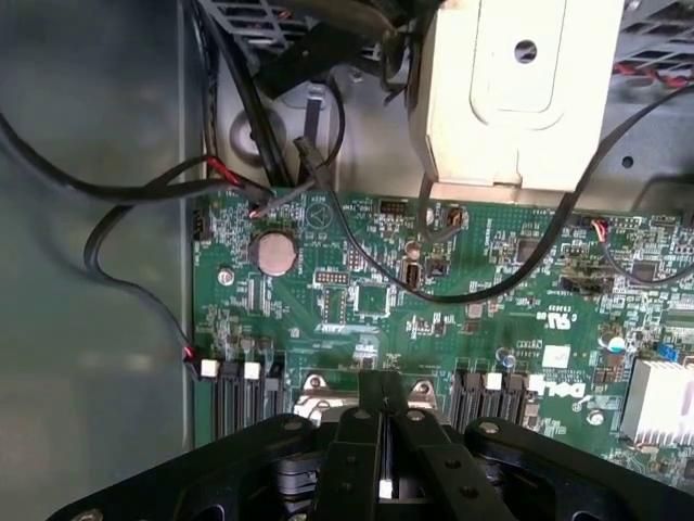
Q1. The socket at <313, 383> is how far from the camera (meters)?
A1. Roughly 0.222 meters.

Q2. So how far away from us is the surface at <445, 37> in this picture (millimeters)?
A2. Roughly 112 millimeters.

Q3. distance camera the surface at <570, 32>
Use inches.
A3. Roughly 4.4 inches.

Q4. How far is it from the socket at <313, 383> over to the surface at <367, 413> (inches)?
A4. Roughly 4.5 inches.

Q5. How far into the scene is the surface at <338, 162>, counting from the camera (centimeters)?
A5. Roughly 21.3 centimeters.

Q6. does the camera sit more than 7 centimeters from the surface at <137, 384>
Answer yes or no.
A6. Yes.

